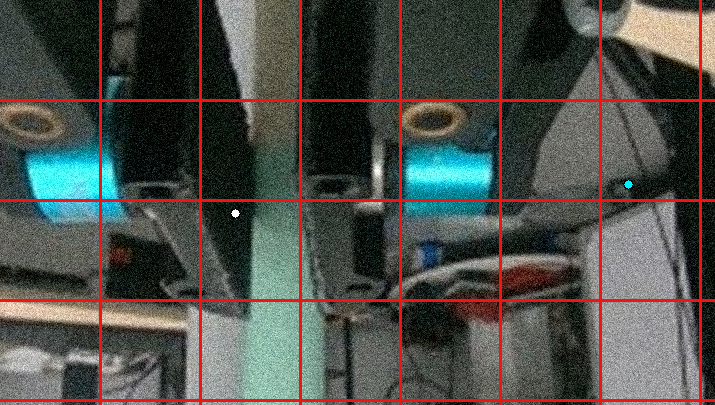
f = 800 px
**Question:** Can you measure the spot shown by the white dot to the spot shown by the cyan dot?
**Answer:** roughly 273.3 centimeters

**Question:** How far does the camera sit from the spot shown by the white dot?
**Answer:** roughly 9.5 centimeters

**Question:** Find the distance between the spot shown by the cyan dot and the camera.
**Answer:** roughly 266.6 centimeters

